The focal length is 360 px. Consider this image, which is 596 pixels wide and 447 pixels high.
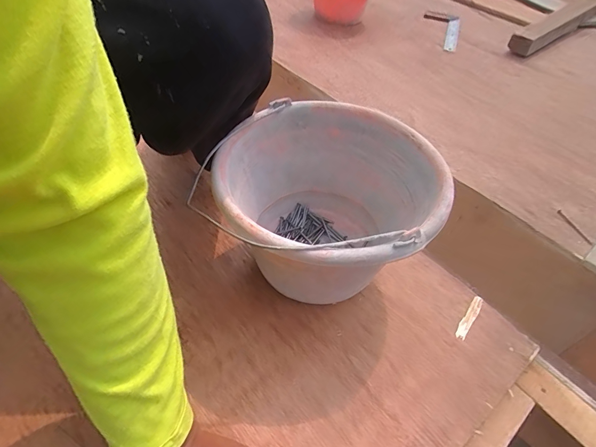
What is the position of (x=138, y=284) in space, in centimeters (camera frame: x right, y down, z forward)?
(-10.3, 3.9, 23.3)

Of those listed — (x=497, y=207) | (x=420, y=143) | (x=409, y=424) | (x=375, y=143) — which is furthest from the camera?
(x=497, y=207)

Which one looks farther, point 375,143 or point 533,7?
point 533,7

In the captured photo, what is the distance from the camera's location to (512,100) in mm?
922

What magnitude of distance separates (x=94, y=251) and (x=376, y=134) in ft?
1.146

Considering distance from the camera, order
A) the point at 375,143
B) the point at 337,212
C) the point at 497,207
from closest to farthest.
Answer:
the point at 375,143 < the point at 337,212 < the point at 497,207

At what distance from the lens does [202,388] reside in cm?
37.8

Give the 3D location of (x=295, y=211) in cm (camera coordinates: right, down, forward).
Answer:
(-0.4, -1.8, 53.7)

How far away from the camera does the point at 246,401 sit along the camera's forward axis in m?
0.371

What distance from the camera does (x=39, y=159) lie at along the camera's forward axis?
164mm

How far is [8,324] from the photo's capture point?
0.410 m

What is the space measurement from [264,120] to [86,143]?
0.259 metres

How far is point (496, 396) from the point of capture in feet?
1.290

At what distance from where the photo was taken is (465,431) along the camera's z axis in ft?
1.208

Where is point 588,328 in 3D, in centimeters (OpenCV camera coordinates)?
(48.2, 17.4, 60.0)

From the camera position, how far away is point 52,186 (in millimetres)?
176

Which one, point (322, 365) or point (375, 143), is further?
point (375, 143)

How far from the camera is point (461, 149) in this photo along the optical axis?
0.740 meters

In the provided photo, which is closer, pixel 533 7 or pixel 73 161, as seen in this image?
pixel 73 161

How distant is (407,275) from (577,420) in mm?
233

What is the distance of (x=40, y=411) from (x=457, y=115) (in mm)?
881

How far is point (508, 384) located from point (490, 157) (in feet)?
1.574

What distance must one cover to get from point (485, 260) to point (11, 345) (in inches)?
29.63
